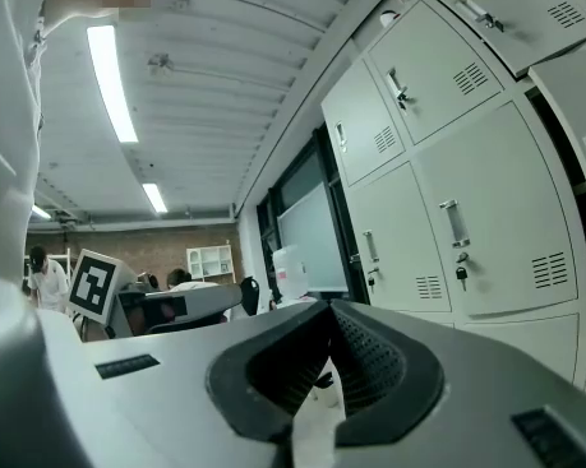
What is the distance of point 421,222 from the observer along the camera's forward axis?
42.4 cm

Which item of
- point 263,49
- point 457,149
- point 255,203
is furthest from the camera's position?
point 255,203

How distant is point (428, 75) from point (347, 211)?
1495 mm

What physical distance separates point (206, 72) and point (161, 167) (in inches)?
72.89

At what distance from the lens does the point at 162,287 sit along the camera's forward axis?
3974 millimetres

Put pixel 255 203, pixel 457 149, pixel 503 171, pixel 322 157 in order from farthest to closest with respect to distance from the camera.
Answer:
pixel 255 203
pixel 322 157
pixel 457 149
pixel 503 171

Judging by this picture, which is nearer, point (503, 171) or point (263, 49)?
point (503, 171)

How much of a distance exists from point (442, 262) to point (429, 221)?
0.352 feet

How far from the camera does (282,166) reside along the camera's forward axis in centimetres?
276.2

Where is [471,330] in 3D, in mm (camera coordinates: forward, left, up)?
(321, -404, -250)

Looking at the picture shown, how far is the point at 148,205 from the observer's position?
11.996ft

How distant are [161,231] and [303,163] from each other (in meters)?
3.69

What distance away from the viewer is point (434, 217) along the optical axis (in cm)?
38.9

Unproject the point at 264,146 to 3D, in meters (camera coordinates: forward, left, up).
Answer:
(2.521, 0.419, 1.205)

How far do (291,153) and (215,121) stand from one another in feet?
3.42

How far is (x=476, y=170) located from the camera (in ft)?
0.91

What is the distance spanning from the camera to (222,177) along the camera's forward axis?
3398mm

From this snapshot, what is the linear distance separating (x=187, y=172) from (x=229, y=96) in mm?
1743

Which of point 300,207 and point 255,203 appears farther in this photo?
point 255,203

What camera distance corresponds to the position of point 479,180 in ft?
0.91

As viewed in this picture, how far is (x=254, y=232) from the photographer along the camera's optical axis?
411.8cm

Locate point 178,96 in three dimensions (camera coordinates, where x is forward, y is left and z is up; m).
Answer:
(1.540, 1.206, 1.304)

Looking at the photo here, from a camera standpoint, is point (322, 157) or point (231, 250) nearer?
point (322, 157)
